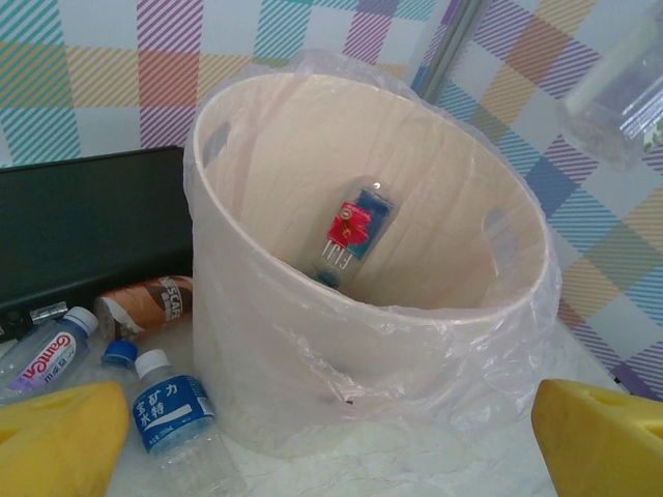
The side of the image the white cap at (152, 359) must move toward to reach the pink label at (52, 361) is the left.
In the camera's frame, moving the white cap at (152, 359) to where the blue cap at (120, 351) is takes 1.2 inches to the left, 0.4 inches up and 0.2 inches back.
